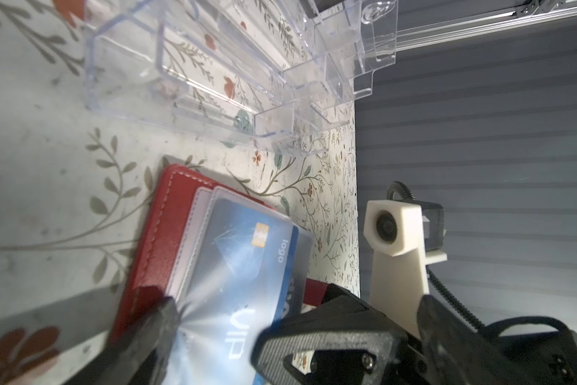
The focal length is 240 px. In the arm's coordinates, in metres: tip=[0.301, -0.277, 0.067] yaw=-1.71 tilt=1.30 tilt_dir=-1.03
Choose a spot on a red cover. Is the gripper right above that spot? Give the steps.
Red cover: pixel (158, 238)
Going straight down, the gripper lands at: (222, 298)
Gap right in the picture ≈ -0.027 m
Gap up in the picture ≈ 0.026 m
Picture right, in the arm's axes = (cos(yaw), sin(yaw)) = (cos(-1.71), sin(-1.71)) = (-0.139, -0.990)
Picture up, in the arm's axes = (-sin(yaw), cos(yaw)) = (0.990, -0.139)
Move = gap right × picture right + gap up × picture up = -0.027 × (-0.139, -0.990) + 0.026 × (0.990, -0.139) = (0.029, 0.023) m
Goal = tip + move = (0.301, -0.277) + (0.029, 0.023) = (0.330, -0.254) m
Distance to move = √(0.029² + 0.023²) = 0.037 m
Lined up (within 0.02 m)? 0.037 ≥ 0.02, so no
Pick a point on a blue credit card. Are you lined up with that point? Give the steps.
Blue credit card: pixel (249, 260)
Going straight down, the gripper lands at: (222, 298)
Gap right in the picture ≈ 0.015 m
Gap up in the picture ≈ 0.012 m
Picture right, in the arm's axes = (cos(yaw), sin(yaw)) = (cos(-1.71), sin(-1.71)) = (-0.139, -0.990)
Picture up, in the arm's axes = (-sin(yaw), cos(yaw)) = (0.990, -0.139)
Move = gap right × picture right + gap up × picture up = 0.015 × (-0.139, -0.990) + 0.012 × (0.990, -0.139) = (0.010, -0.017) m
Goal = tip + move = (0.301, -0.277) + (0.010, -0.017) = (0.311, -0.294) m
Distance to move = √(0.010² + (-0.017)²) = 0.01972 m
Lined up (within 0.02 m)? 0.01972 < 0.02, so yes
